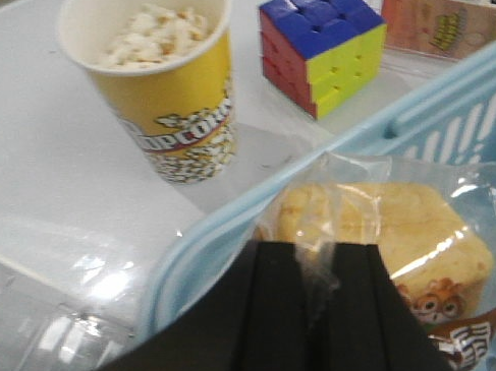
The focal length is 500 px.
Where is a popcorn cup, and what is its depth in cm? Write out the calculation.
Location: (173, 106)
Endpoints: (87, 73), (230, 68)
Span in the image = sqrt((230 - 87)^2 + (73 - 68)^2) = 143 px
Actual span ≈ 10.0 cm
Distance = focal length * actual span / span in the image = 500 * 10.0 / 143 = 35.0 cm
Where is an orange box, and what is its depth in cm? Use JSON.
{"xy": [442, 19], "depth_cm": 50.0}
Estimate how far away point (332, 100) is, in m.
0.50
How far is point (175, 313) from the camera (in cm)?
23.4
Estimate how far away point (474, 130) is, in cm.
35.4
